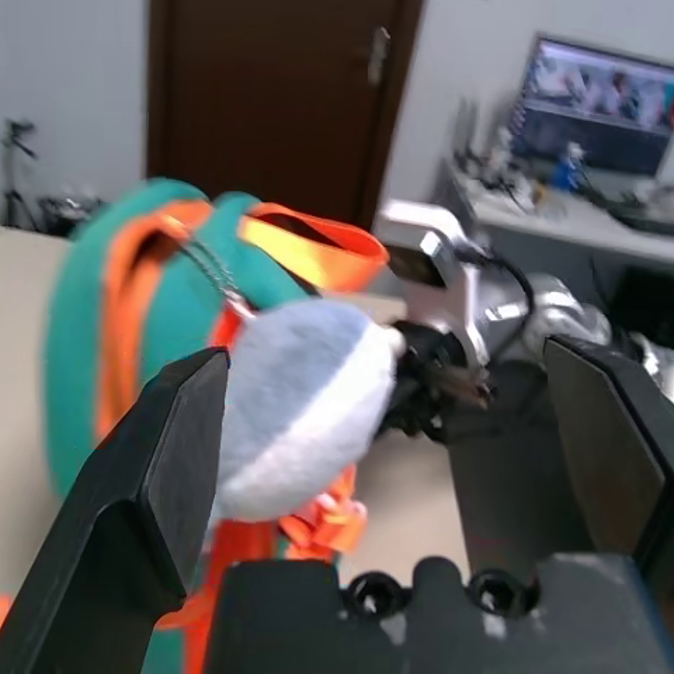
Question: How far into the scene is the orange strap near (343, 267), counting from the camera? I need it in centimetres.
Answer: ~27.6 cm.

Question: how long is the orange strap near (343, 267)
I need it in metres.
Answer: ~0.072 m.

